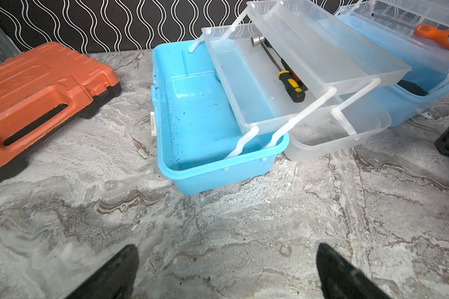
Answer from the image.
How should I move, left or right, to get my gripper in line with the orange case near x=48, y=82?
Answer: left
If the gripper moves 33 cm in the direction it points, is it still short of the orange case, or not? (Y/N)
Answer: N
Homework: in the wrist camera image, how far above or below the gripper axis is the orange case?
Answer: up: 1.1 cm
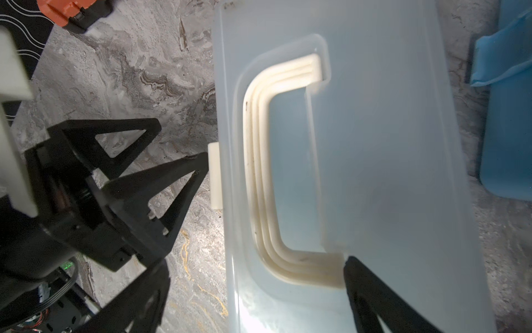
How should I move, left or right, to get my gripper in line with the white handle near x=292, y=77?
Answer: right
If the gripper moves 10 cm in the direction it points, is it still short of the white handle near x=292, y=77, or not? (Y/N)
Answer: N
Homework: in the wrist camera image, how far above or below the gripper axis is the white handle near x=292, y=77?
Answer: up: 8.1 cm
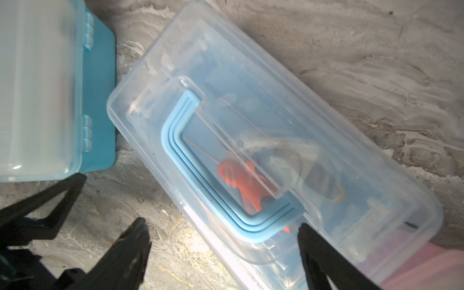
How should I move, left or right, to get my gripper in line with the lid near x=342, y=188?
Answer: right
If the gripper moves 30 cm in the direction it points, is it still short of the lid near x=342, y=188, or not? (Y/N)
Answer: N
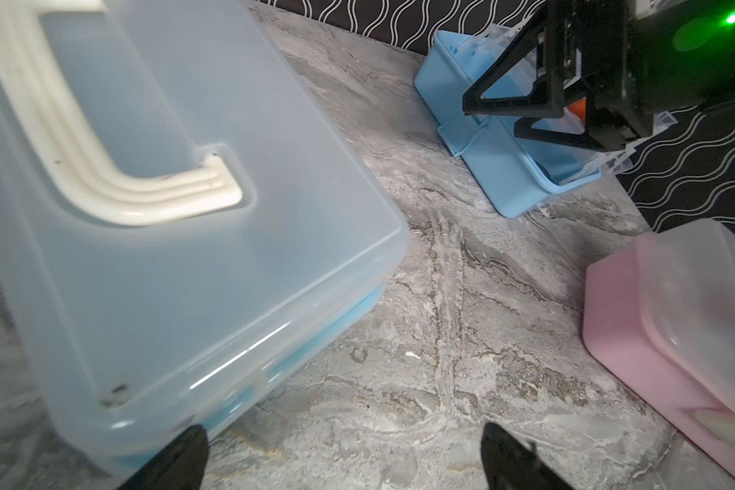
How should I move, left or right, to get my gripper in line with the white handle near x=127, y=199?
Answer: left
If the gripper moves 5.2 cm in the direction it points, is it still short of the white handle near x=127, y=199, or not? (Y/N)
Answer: N
